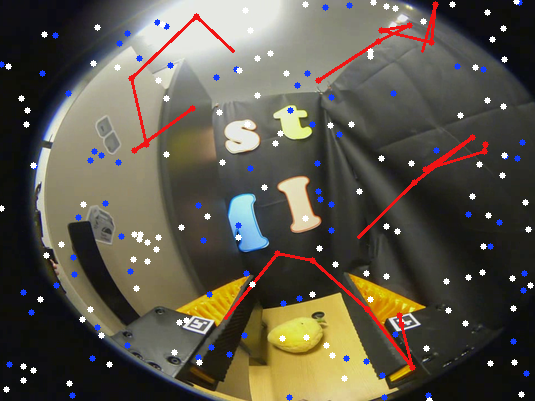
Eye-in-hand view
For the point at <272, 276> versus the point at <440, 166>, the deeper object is the point at <272, 276>.
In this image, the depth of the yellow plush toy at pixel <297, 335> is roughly 382 mm.
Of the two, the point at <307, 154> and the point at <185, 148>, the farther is the point at <307, 154>.
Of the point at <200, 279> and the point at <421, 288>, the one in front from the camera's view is the point at <200, 279>.
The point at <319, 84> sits 1056 mm from the camera.
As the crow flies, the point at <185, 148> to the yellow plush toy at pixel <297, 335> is 643 mm.
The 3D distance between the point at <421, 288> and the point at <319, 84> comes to 1578 mm.
